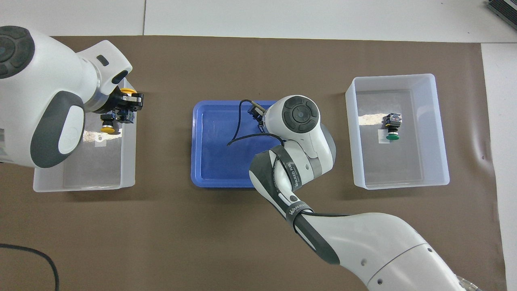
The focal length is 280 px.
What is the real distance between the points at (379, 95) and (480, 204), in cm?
45.7
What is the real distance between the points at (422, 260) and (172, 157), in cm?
71.2
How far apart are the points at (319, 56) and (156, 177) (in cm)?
65.9
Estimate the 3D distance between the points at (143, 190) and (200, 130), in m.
0.253
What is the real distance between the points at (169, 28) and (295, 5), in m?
0.438
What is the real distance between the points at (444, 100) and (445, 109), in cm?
2.9
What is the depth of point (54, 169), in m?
0.840
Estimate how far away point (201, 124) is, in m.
0.877
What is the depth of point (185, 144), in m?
0.882
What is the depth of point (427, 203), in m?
0.857
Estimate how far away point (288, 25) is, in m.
0.940
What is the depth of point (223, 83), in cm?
90.6
